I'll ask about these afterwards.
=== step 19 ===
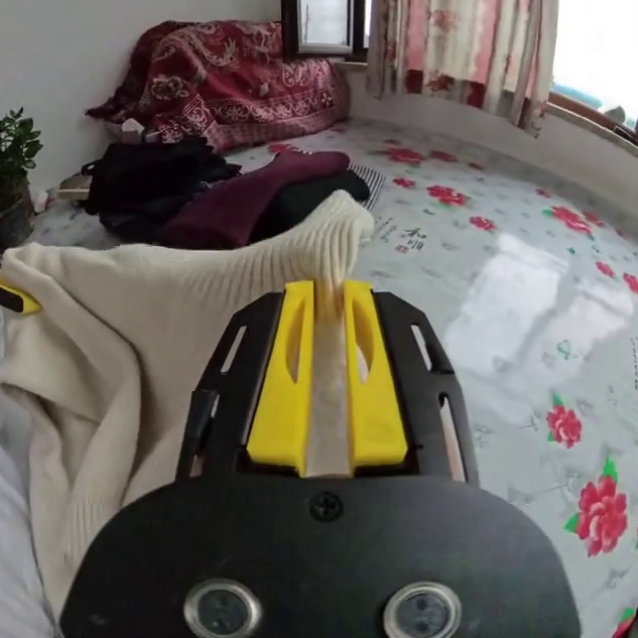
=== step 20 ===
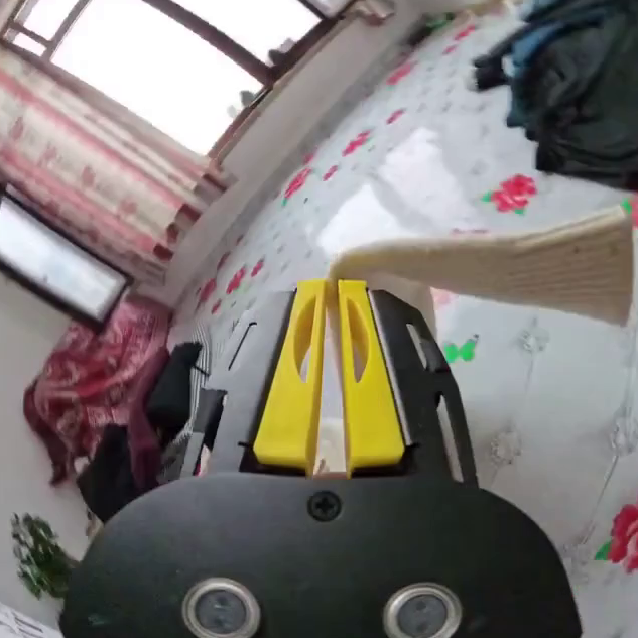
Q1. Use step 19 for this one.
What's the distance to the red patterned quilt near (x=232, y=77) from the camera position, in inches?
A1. about 34.1 in

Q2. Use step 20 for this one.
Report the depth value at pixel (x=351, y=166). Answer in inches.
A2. about 35.1 in

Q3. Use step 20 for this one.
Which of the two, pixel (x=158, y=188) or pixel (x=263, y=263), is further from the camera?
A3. pixel (x=158, y=188)

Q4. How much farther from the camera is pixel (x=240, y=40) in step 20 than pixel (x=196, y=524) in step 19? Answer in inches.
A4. 43.9 in

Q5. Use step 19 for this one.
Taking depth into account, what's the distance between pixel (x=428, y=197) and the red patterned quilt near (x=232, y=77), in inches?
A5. about 37.2 in

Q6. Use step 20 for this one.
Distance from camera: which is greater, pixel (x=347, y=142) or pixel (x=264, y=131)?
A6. pixel (x=264, y=131)

